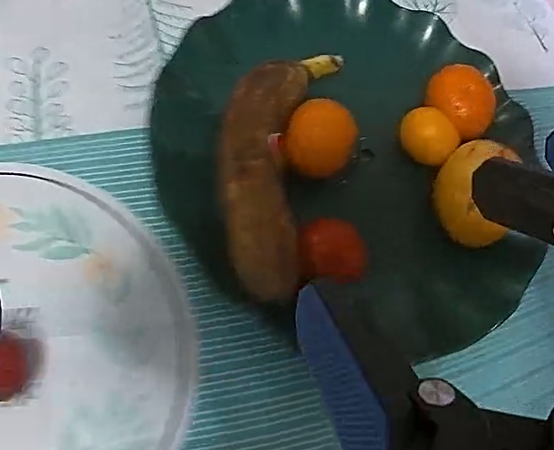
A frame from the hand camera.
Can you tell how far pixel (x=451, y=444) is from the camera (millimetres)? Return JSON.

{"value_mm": 73}

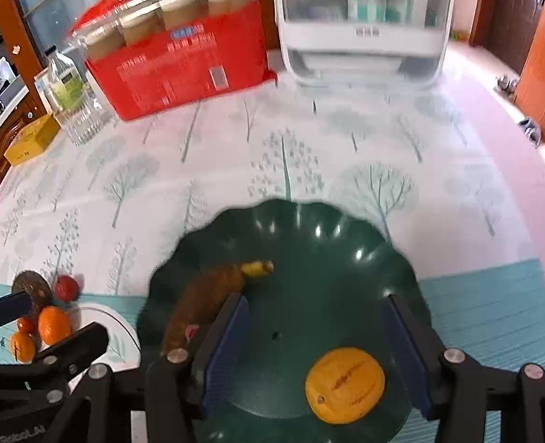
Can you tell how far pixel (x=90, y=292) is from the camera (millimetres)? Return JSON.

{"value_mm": 281}

